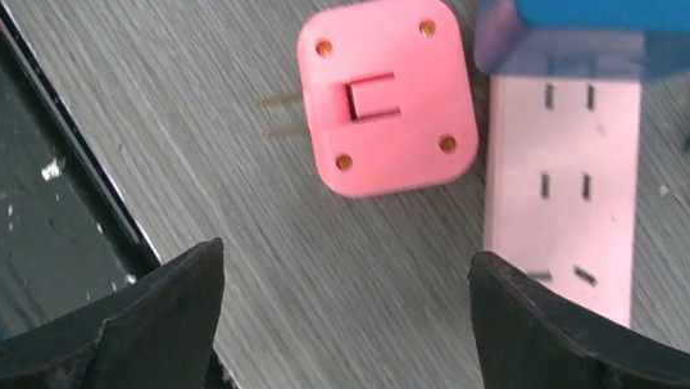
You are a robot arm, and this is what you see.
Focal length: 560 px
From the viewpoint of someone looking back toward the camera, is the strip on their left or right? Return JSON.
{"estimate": "left"}
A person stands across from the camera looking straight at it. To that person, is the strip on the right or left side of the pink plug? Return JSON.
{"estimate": "left"}
